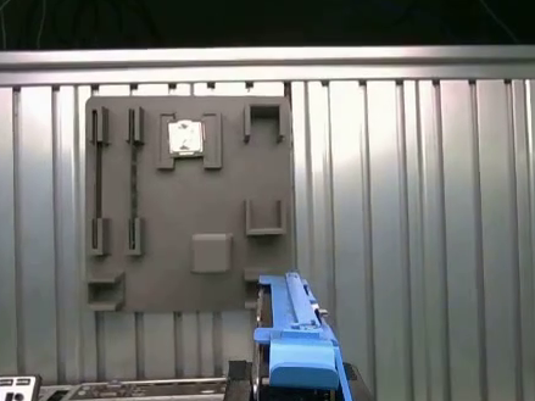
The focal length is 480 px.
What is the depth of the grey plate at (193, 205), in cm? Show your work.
Real size ≈ 21.7 cm
Edge pixels: (186, 97), (189, 311)
Size in the image = √((189 − 186)² + (311 − 97)²) = 214 px
Distance = focal length × real size ÷ size in the image = 480 × 21.7 ÷ 214 = 48.7 cm
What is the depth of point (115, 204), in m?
0.482
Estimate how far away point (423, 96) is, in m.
0.511
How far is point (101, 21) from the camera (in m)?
1.320
